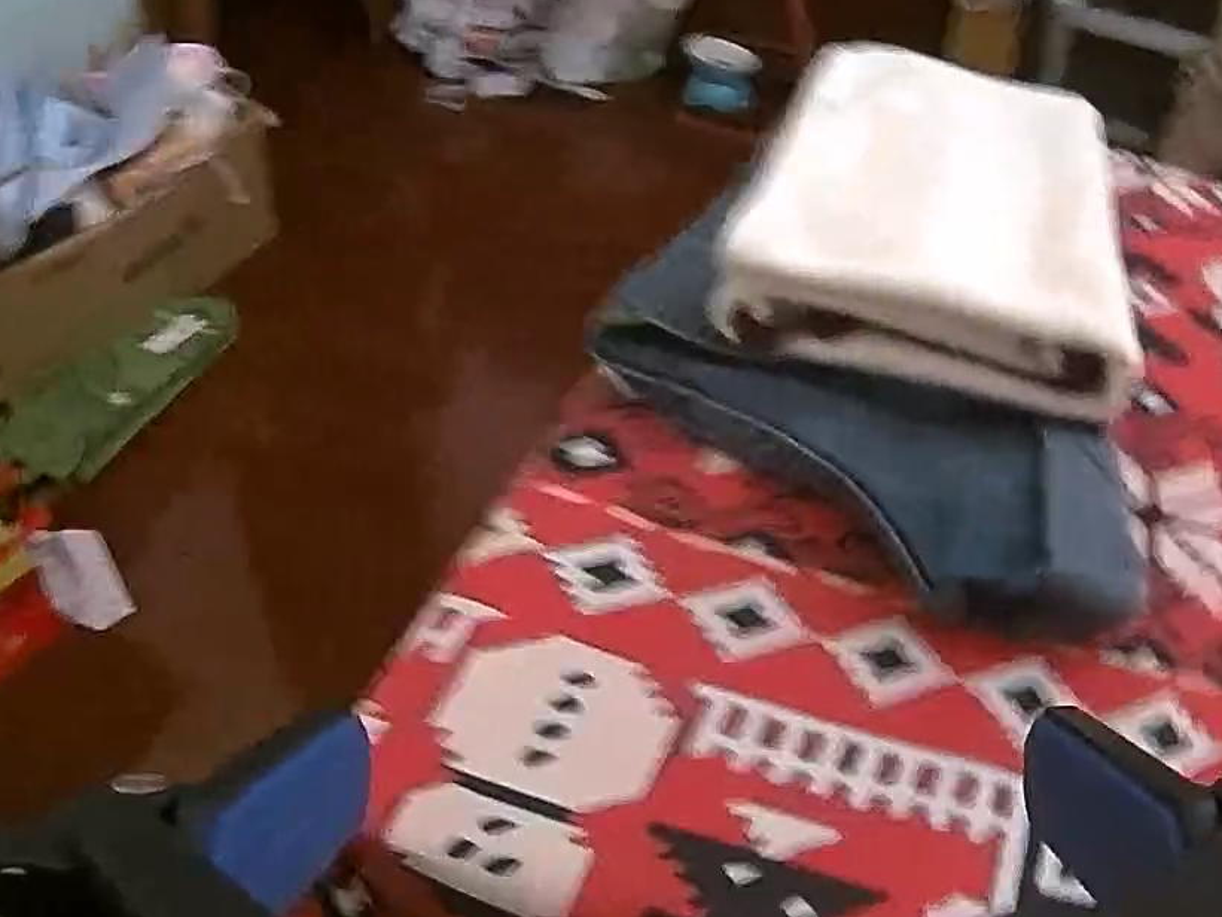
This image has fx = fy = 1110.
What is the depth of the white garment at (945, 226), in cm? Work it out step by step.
Actual size ~ 13.7 cm
Opposite edges: (753, 182), (1123, 267)
Apparent size = sqrt((1123 - 753)**2 + (267 - 182)**2) = 380 px
Depth = focal length * actual size / apparent size = 1110 * 13.7 / 380 = 40.0 cm
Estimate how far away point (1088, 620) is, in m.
0.312
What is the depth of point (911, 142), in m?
0.423
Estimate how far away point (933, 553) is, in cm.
31.7
